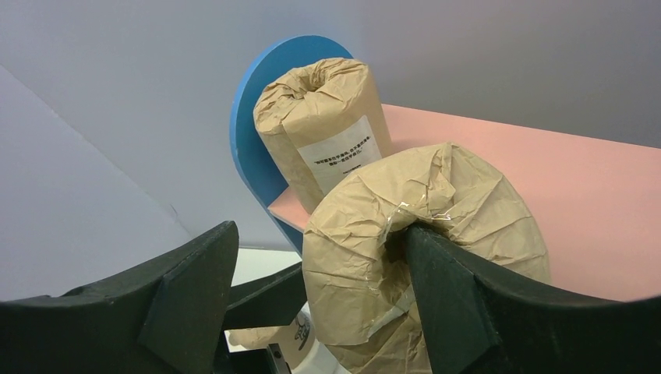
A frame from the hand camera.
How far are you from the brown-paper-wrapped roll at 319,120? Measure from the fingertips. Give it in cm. 11.8 cm from the fingertips.
